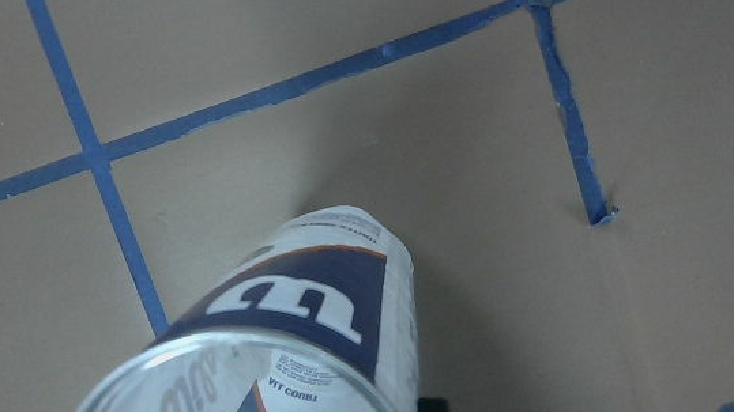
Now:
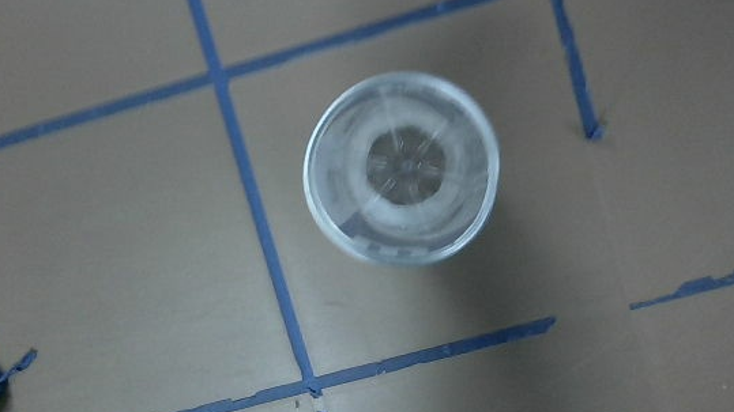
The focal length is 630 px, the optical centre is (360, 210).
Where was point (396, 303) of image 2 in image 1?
out of view
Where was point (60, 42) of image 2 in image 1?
out of view
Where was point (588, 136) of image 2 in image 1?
[594, 222]
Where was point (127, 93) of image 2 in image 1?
out of view
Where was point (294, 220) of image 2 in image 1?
hidden
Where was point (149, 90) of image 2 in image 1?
[7, 178]
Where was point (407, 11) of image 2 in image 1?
[342, 61]
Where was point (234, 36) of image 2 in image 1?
[112, 102]
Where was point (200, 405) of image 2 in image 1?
out of view
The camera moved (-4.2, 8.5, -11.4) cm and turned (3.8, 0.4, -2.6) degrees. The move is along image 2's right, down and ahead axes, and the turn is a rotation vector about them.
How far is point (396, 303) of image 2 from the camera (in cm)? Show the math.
Same point in image 1: out of view, so can't triangulate
Depth ≈ 46.1 cm
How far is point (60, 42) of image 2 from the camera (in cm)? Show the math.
Same point in image 1: out of view, so can't triangulate
Depth ≈ 46.3 cm
